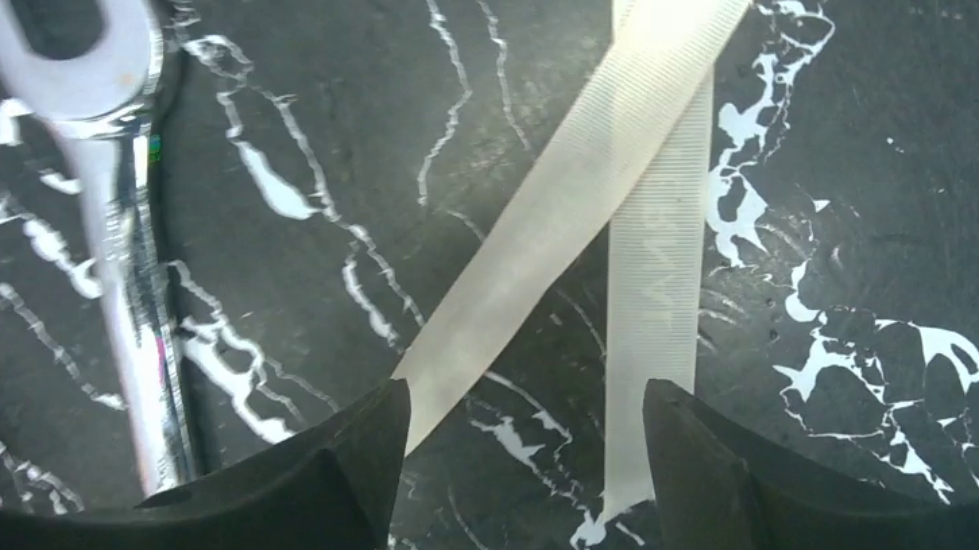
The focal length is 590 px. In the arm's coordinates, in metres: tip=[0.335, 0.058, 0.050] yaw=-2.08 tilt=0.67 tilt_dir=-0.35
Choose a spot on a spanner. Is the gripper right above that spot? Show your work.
Spanner: pixel (89, 92)
Spot straight below the gripper: (536, 365)
Gap right in the image ≈ -0.116 m
Gap up in the image ≈ 0.077 m
Image right, in the arm's axes = (cos(yaw), sin(yaw)) = (cos(-2.08), sin(-2.08)) = (-0.487, -0.873)
Image up, in the arm's axes = (-sin(yaw), cos(yaw)) = (0.873, -0.487)
Move = gap right × image right + gap up × image up = -0.116 × (-0.487, -0.873) + 0.077 × (0.873, -0.487) = (0.124, 0.064) m
Target = tip + move = (0.335, 0.058) + (0.124, 0.064) = (0.459, 0.122) m
Length of the move = √(0.124² + 0.064²) = 0.140 m
Lined up (within 0.02 m)? 0.140 ≥ 0.02, so no
